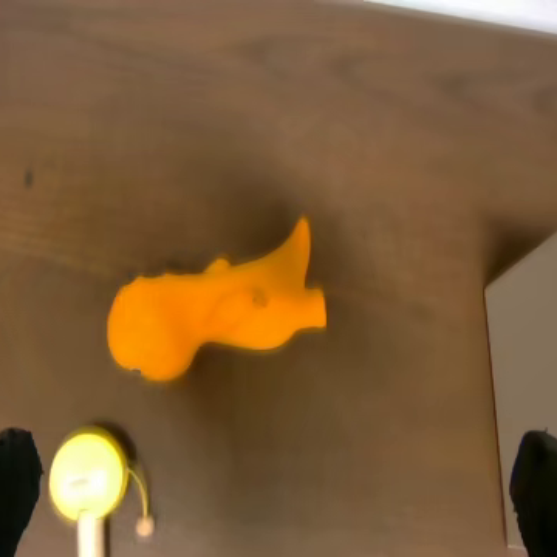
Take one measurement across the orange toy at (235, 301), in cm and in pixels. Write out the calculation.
Actual size ≈ 13.2 cm
Opposite edges: (110, 348), (306, 276)
Size in the image = √((306 − 110)² + (348 − 276)²) = 209 px
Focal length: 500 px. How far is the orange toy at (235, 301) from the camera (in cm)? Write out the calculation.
Depth = focal length × actual size / size in the image = 500 × 13.2 / 209 = 31.6 cm
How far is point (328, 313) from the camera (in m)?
0.381
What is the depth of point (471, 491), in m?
0.340
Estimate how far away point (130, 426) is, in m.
0.334
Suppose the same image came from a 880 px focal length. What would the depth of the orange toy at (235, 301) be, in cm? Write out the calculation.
Depth = focal length × actual size / size in the image = 880 × 13.2 / 209 = 55.6 cm
